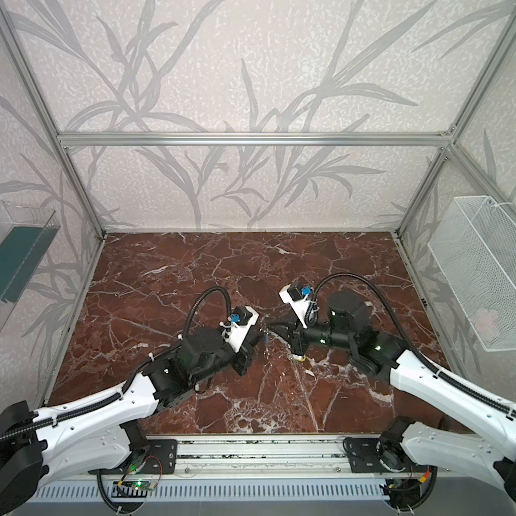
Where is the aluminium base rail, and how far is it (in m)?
(311, 455), 0.770 m
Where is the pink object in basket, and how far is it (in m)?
(484, 319), 0.758 m
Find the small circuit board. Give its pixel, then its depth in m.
(122, 489), 0.737 m
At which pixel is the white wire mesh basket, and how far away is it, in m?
(510, 305), 0.771 m
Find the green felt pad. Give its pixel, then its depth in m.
(14, 262), 0.654 m
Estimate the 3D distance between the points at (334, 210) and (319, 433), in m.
0.78
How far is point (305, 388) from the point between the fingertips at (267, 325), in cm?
26.0
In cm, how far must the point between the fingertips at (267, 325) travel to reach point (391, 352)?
27.2
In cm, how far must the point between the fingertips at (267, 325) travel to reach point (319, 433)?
31.8
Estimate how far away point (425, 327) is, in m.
0.98
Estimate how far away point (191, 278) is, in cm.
109.6
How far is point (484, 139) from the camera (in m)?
0.87
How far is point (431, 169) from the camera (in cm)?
104.7
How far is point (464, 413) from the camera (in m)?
0.47
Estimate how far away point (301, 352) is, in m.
0.66
